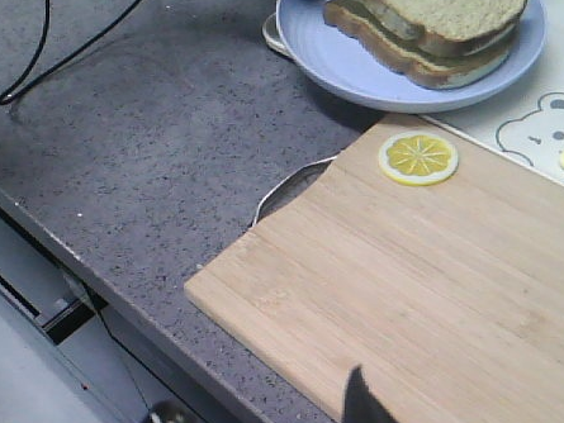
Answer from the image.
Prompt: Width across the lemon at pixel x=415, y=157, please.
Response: 5.8 cm

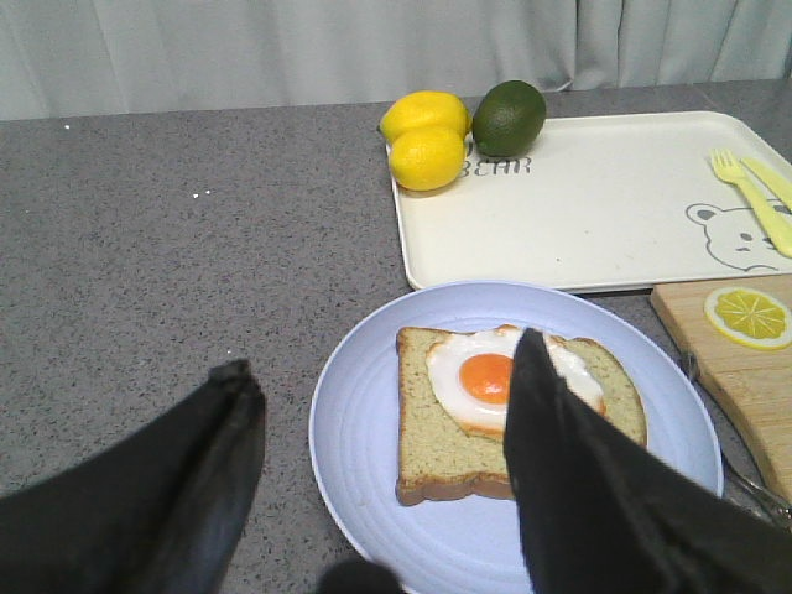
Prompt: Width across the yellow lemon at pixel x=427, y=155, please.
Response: 6.7 cm

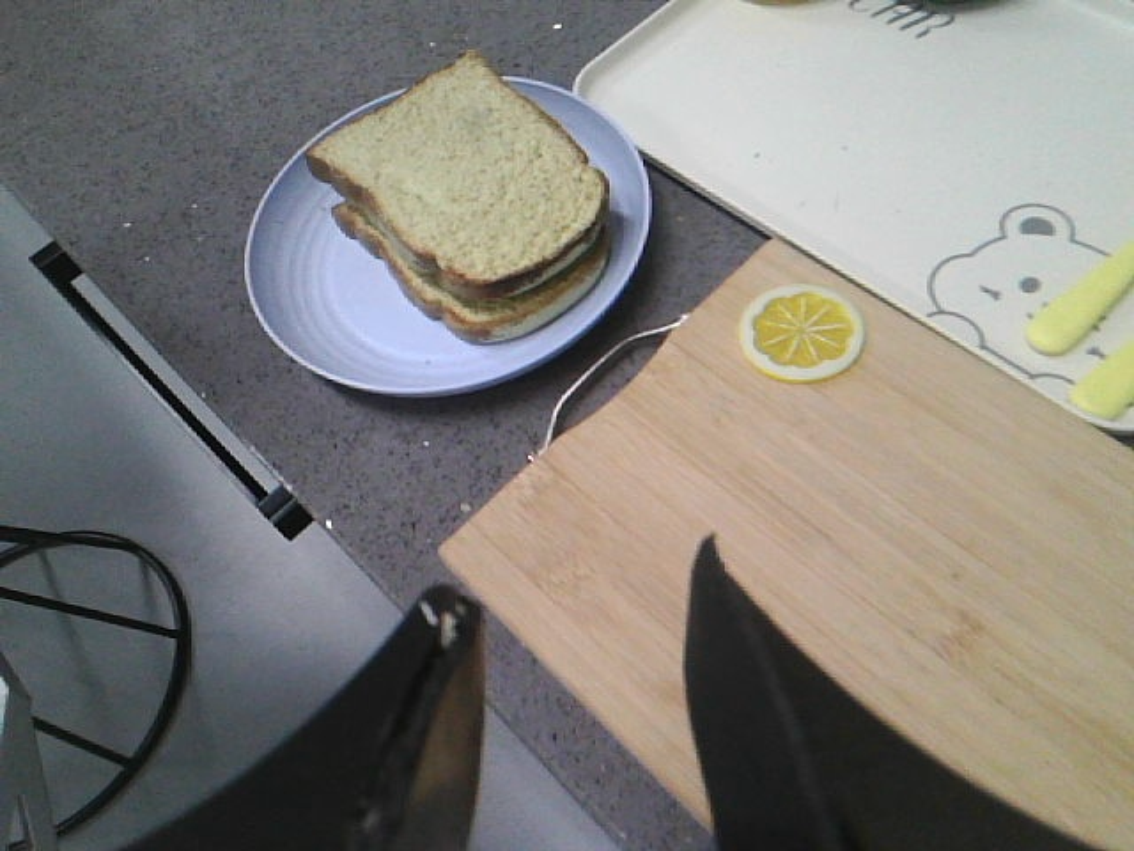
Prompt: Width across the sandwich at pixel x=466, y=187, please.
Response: 15.1 cm

